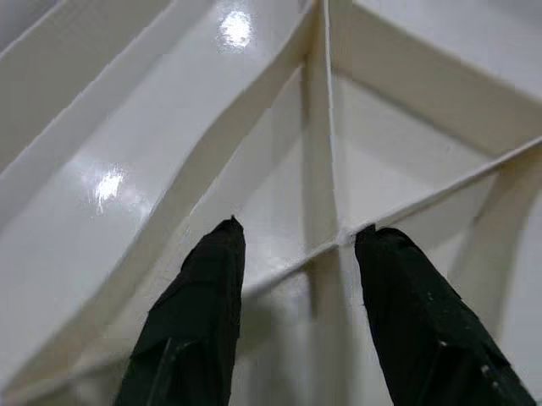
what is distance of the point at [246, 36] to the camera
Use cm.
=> 19.6 cm.
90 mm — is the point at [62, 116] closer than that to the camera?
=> No.
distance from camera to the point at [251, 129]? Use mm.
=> 187 mm.
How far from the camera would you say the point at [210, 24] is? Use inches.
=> 8.0 in.
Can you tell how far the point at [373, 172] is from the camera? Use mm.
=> 178 mm.
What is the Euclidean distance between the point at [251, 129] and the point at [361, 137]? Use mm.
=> 60 mm.
